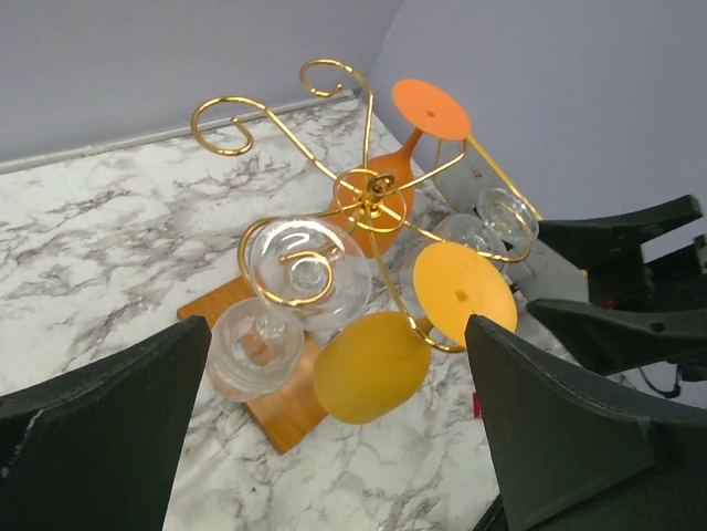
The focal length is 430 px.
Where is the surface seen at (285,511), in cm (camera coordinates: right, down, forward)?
(-8.0, 26.8, 47.9)

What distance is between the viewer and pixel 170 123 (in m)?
0.684

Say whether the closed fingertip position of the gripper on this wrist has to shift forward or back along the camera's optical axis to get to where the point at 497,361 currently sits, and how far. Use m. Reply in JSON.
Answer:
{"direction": "back", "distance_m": 0.031}

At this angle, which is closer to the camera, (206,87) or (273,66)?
(206,87)

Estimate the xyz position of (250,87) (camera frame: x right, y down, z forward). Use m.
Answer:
(-0.184, -0.314, 0.740)

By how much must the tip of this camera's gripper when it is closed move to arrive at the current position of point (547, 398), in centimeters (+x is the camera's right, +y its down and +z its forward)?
(4.6, 0.7, -6.1)

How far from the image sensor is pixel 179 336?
12.5 centimetres

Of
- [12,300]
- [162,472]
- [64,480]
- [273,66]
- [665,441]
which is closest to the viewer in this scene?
[665,441]

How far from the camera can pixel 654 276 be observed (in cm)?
34.3

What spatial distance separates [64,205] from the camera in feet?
1.812

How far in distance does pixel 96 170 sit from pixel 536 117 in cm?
68.3

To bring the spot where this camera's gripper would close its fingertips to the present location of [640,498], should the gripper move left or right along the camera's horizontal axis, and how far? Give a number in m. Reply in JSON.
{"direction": "right", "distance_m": 0.048}

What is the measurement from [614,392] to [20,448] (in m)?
0.103

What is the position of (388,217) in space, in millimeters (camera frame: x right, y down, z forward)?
(24, -41, 333)

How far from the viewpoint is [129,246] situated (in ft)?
1.838

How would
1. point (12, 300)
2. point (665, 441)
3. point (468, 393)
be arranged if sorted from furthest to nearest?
1. point (468, 393)
2. point (12, 300)
3. point (665, 441)

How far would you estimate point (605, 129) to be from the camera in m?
0.652

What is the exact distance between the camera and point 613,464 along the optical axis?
6.6 centimetres

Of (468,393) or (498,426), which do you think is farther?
(468,393)

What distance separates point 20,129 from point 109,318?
0.875ft

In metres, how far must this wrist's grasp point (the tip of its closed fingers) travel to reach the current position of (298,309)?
0.083

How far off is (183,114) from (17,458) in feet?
2.369

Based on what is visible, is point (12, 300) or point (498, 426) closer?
point (498, 426)

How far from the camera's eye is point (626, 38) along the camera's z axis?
588mm

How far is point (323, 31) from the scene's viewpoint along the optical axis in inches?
29.13

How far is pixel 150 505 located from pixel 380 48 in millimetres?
938

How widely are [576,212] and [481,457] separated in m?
0.432
